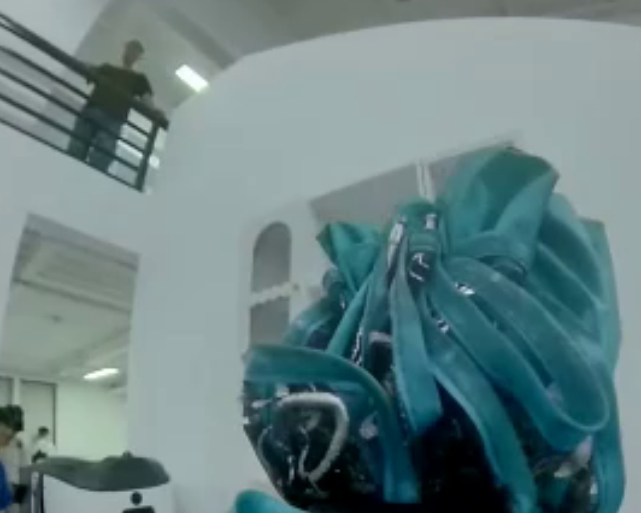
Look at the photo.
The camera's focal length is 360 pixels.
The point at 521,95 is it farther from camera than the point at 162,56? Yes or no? No
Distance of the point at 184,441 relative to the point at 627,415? 1.91 m
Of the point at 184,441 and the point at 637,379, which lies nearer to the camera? The point at 637,379
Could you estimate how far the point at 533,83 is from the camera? 1.36 m
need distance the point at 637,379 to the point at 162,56 4.41 m
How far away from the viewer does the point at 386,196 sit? 1.34 m
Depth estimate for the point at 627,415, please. 0.74 m
